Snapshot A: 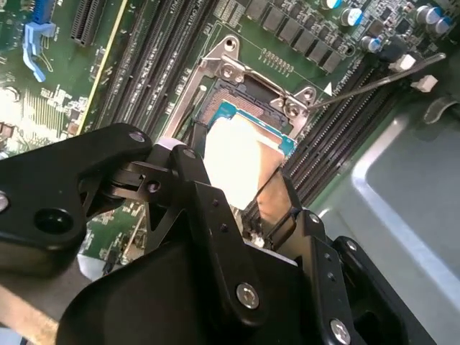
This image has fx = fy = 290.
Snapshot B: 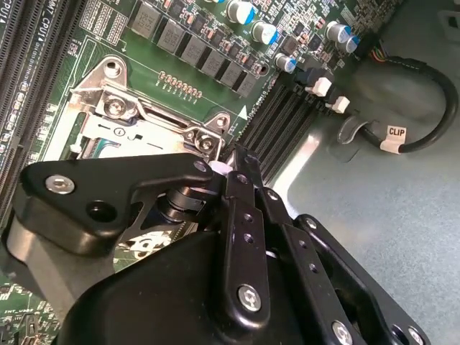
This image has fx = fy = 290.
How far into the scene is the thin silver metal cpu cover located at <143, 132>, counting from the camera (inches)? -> 4.8 inches
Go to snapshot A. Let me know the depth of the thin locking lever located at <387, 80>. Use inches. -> 5.0 inches
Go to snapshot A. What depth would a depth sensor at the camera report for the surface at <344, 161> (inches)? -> 7.8 inches
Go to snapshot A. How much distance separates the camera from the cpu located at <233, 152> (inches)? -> 5.7 inches
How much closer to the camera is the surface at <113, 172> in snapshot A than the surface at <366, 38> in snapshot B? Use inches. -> 2.4 inches
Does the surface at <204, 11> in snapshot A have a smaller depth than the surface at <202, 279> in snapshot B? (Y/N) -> N
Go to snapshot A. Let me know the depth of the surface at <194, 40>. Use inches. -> 5.9 inches
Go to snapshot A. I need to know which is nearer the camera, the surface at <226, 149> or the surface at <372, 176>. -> The surface at <226, 149>
